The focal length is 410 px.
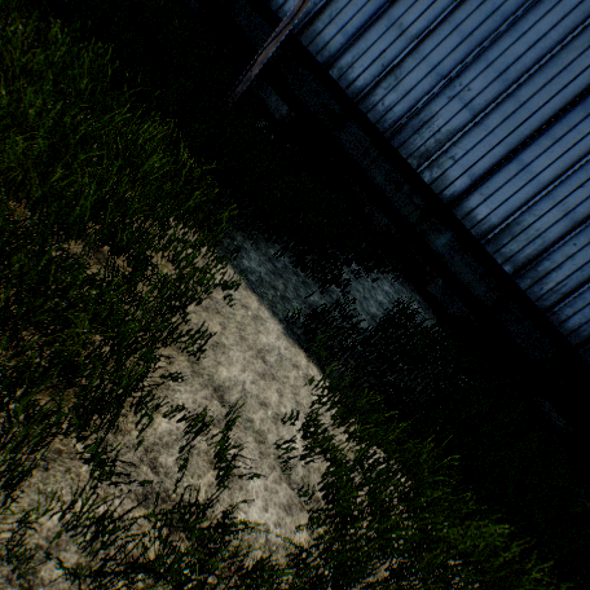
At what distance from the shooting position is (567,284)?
12.5 metres

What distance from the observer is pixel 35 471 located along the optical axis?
8.10 ft

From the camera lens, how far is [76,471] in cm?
264

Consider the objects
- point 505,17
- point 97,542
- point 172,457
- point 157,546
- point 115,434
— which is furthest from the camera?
point 505,17

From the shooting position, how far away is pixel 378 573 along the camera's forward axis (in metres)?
4.00

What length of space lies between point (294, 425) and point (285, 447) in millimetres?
299

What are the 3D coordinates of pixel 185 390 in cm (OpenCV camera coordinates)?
(-99, 86, 372)

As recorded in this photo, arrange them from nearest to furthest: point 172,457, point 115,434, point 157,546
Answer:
point 157,546, point 115,434, point 172,457

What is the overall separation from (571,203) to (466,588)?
455 inches

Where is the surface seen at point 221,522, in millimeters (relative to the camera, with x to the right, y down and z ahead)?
(-528, 1627, 2949)

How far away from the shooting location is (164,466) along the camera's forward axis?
3.10 meters

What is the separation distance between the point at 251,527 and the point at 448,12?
46.9ft

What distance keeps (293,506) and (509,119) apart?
500 inches

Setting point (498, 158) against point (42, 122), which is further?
point (498, 158)

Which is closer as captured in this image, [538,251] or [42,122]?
[42,122]

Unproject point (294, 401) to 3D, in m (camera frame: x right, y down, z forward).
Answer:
(-0.02, 1.24, 4.77)

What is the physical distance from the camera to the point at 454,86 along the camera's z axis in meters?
12.4

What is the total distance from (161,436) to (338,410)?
91.4 inches

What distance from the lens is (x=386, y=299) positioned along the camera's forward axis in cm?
995

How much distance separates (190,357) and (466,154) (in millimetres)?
11576

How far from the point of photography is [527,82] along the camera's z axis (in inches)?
476

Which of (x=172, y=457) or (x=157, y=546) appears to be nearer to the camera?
(x=157, y=546)

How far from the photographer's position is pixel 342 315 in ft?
23.6
